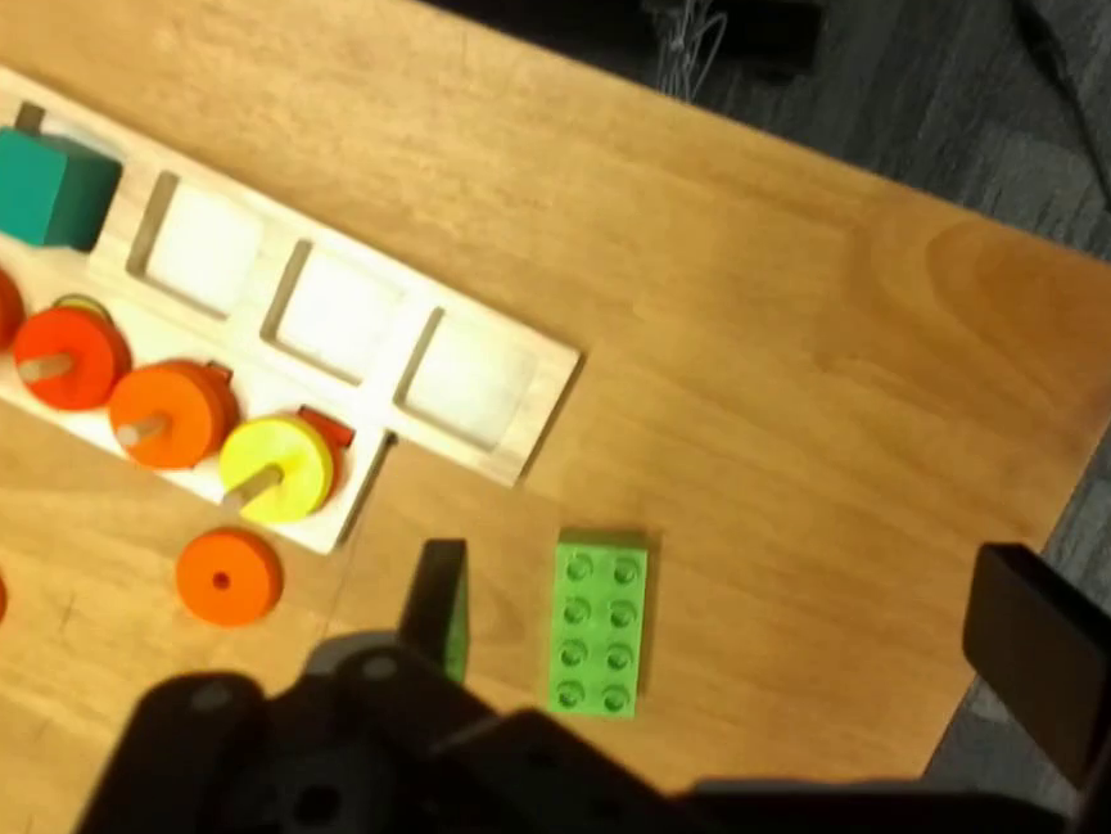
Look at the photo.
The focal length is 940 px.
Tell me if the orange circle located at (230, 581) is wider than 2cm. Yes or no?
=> Yes
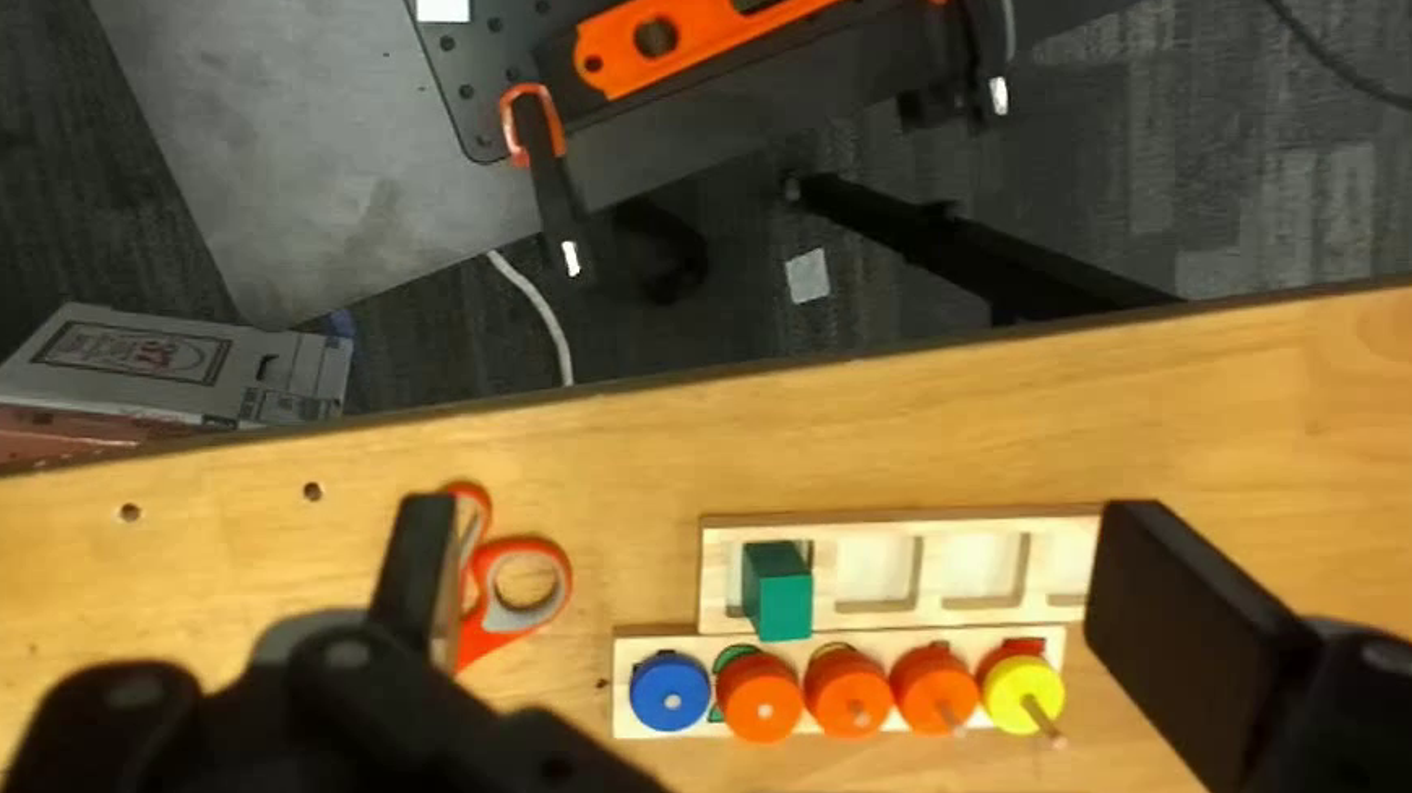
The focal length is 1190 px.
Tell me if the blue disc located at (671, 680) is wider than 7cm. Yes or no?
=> No
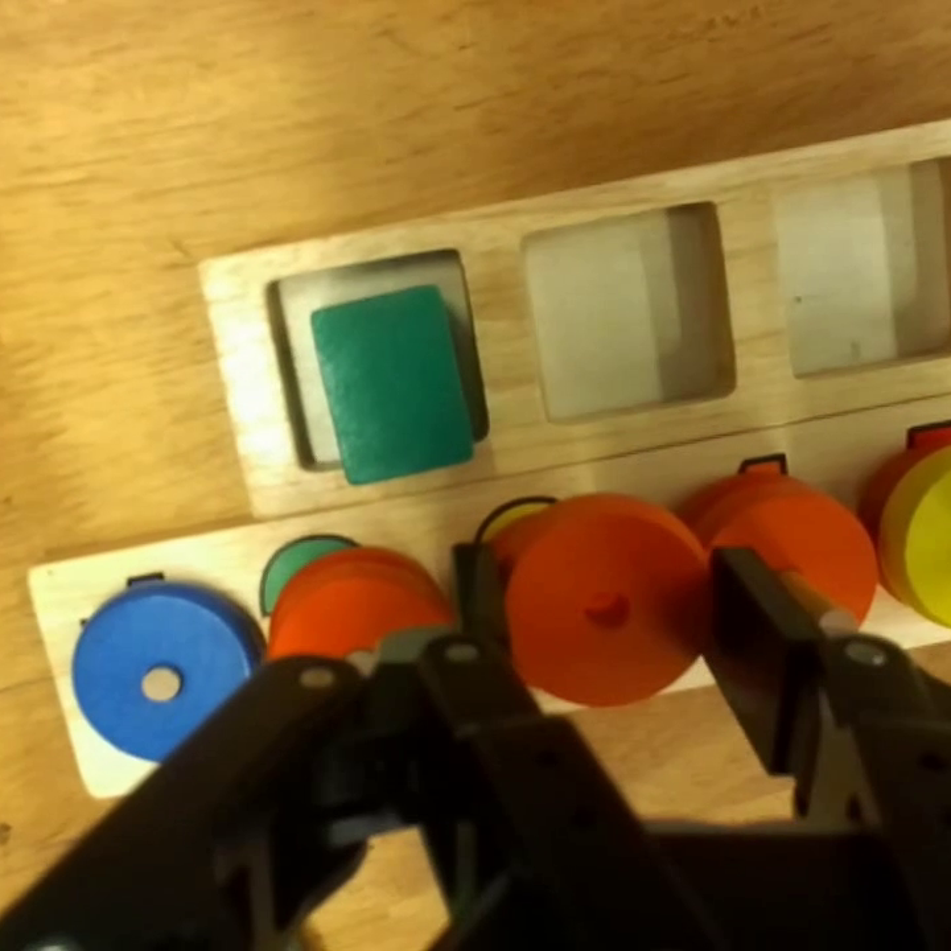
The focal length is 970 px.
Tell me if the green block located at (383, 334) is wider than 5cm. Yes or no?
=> No
